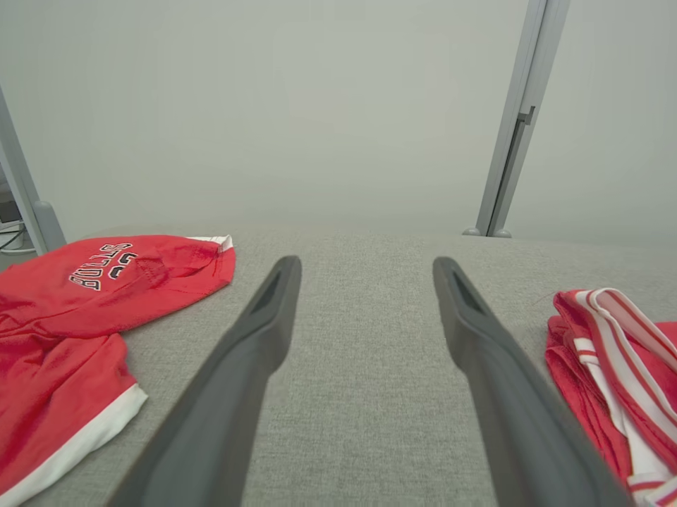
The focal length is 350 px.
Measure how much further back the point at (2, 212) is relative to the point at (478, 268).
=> Something like 95.2 cm.
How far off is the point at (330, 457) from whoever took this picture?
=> 19.6 cm or so.
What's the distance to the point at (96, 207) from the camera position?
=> Somewhere near 82.4 cm.
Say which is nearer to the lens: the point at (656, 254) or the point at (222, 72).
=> The point at (656, 254) sits closer.
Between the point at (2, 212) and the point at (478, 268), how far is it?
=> The distance is about 166.9 cm.
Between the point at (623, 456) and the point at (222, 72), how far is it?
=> I'd say 73.9 cm.
